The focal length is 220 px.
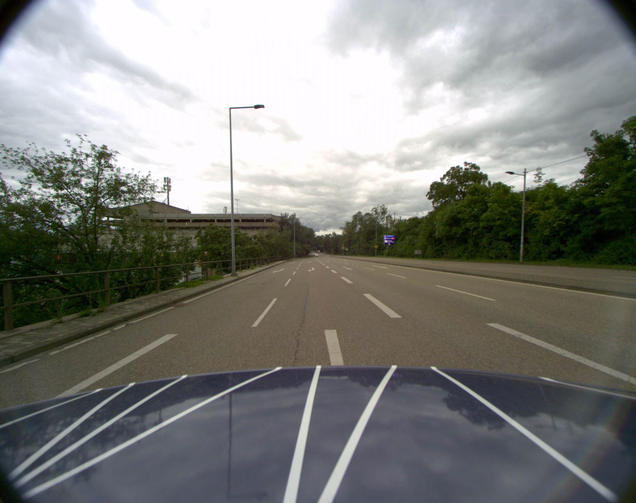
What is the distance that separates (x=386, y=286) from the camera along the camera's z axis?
10554 mm

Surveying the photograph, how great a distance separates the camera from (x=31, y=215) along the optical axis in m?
5.33

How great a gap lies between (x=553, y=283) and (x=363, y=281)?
307 inches

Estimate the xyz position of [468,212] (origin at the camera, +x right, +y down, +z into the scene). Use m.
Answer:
(16.09, -4.50, 24.08)

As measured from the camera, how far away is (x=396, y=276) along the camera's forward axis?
47.0 feet

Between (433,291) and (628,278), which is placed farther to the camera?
(628,278)

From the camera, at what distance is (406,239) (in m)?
41.3

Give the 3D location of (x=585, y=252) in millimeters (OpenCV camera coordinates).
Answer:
(18792, -122, 15769)

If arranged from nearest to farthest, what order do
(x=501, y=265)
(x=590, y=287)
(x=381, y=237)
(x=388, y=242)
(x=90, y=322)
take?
(x=90, y=322) → (x=590, y=287) → (x=501, y=265) → (x=388, y=242) → (x=381, y=237)

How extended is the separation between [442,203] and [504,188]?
14.9 m

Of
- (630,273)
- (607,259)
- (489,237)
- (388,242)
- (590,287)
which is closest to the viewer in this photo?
(590,287)

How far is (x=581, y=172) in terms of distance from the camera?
53.0 ft

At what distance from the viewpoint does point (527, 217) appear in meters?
19.8

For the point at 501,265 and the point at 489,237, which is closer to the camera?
the point at 501,265

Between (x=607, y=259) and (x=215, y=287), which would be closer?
(x=215, y=287)

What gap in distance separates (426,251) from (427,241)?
6.99ft

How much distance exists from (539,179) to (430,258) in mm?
16956

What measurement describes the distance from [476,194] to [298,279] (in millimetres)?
22909

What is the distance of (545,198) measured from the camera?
17649mm

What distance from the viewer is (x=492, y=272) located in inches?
569

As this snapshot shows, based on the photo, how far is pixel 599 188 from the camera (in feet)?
48.8

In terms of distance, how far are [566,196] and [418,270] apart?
443 inches

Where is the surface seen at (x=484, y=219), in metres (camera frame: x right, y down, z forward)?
(17.02, -3.49, 22.93)
